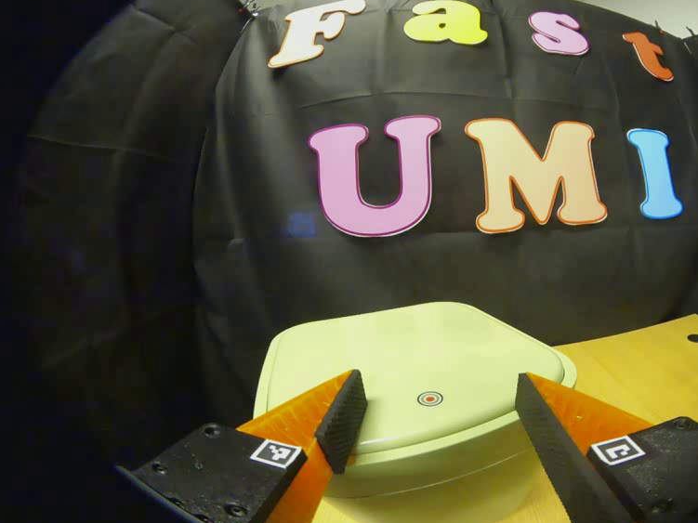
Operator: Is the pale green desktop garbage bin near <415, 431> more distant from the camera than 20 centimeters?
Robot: no
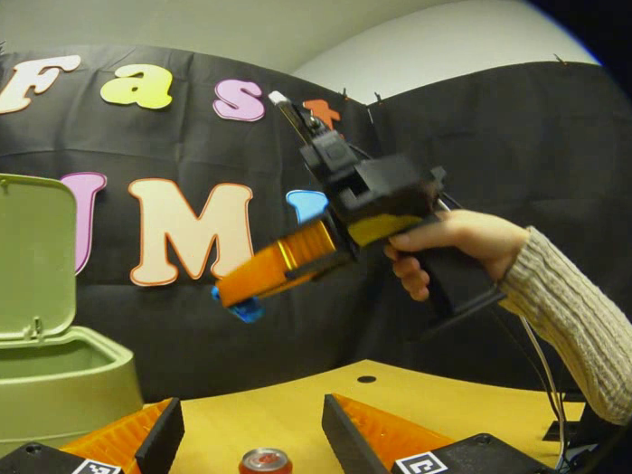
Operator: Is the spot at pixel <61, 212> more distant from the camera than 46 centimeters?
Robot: no
